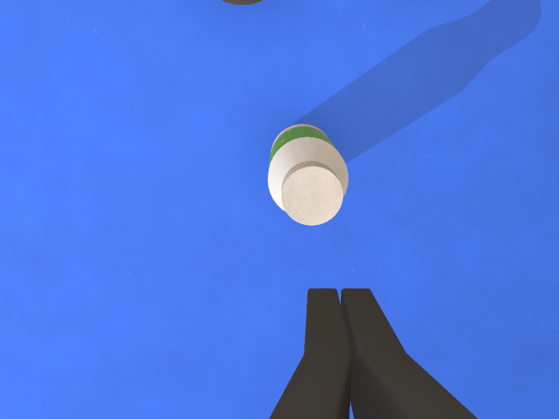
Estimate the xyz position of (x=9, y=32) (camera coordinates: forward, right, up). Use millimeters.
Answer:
(282, -180, 118)

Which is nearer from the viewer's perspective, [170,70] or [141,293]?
[170,70]

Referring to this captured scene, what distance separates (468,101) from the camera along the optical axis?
294 mm

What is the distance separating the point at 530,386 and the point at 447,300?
11.8 cm

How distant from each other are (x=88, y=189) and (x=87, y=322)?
0.12m

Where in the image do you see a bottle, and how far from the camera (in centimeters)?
(307, 174), 20.2 centimeters

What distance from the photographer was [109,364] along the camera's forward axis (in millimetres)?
363

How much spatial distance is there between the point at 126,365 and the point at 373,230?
0.788ft

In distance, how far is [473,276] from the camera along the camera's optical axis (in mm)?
336

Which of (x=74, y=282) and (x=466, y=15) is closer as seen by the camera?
(x=466, y=15)

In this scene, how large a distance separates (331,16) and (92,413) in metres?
0.39

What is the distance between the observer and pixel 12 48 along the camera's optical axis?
285mm

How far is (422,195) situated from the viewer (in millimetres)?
316

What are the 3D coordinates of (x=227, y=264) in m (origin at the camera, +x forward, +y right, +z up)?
(0.334, -0.041, -0.043)

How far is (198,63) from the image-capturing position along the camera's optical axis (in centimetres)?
28.7

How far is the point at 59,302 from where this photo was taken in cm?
34.5

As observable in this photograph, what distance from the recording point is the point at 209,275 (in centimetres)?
33.7
